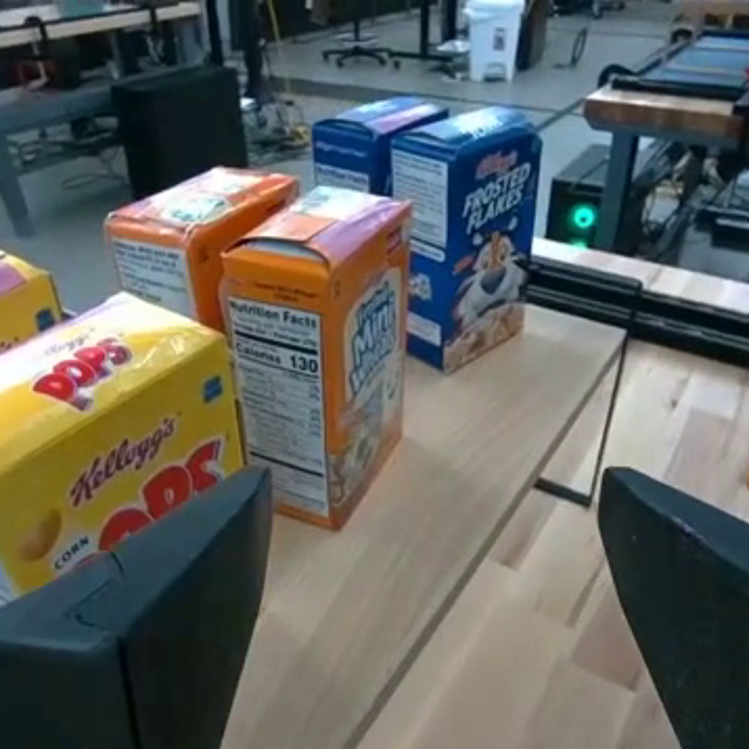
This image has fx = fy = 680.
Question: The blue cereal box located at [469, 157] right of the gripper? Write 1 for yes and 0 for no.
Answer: 1

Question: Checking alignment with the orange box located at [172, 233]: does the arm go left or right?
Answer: left

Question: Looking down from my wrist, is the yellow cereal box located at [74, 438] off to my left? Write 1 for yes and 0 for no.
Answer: 1

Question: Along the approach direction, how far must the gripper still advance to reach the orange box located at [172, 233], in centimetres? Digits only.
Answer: 15

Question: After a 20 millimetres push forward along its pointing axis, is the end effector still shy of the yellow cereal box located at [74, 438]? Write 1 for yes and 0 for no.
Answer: 1

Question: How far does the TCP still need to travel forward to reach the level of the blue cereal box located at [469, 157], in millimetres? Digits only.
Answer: 237

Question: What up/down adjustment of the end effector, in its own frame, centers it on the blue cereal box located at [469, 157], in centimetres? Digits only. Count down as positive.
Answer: -5

